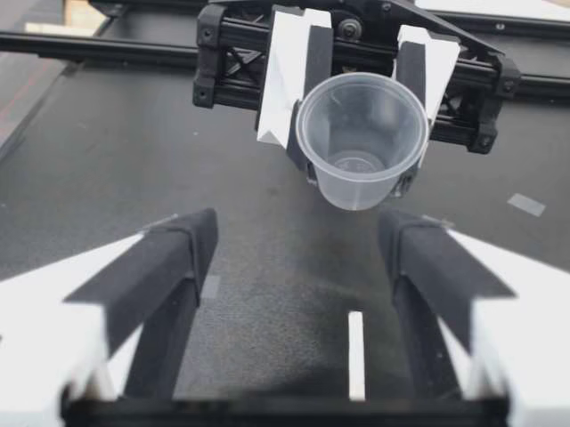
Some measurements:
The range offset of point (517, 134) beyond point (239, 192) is 9.7 cm.
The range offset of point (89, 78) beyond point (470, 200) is 13.4 cm.
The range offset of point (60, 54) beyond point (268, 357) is 29.4 cm.
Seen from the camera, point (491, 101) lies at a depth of 27.3 cm.
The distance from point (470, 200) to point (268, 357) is 24.3 cm.
